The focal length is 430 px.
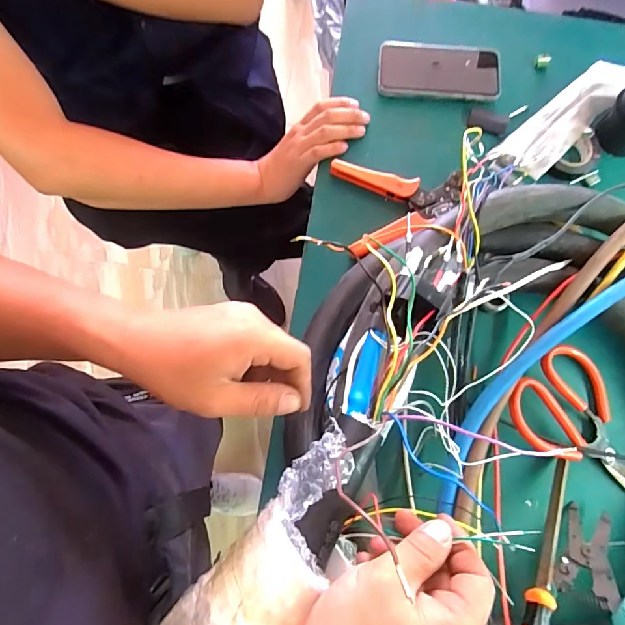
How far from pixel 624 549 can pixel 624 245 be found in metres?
0.33

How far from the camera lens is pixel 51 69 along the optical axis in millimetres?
698

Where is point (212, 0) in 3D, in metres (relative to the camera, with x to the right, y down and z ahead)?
(-0.143, -0.445, 0.614)

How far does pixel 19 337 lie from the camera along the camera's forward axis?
27.8cm

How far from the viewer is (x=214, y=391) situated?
0.27 metres

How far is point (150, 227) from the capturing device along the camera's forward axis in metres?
0.67

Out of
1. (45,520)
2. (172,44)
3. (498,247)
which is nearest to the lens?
(45,520)

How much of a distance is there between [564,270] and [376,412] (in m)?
0.30

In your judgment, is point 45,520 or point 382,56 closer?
point 45,520

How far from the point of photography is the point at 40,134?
515 millimetres

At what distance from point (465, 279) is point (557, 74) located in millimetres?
392

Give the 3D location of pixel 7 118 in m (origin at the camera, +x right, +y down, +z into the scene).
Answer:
(-0.363, -0.230, 0.511)

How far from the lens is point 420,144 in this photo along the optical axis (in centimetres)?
57.5

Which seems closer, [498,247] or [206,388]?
[206,388]

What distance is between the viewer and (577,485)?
0.48m

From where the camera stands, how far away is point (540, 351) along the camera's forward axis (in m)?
0.44

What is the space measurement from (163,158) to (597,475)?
2.161ft

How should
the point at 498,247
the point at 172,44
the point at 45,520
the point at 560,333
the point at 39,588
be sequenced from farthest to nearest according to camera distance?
the point at 172,44, the point at 498,247, the point at 560,333, the point at 45,520, the point at 39,588

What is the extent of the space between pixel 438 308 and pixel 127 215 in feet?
1.64

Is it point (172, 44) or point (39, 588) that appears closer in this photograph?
point (39, 588)

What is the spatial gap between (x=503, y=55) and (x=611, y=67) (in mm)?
149

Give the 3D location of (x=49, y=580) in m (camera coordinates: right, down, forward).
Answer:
(-0.143, 0.146, 0.233)

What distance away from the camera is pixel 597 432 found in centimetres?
48.4
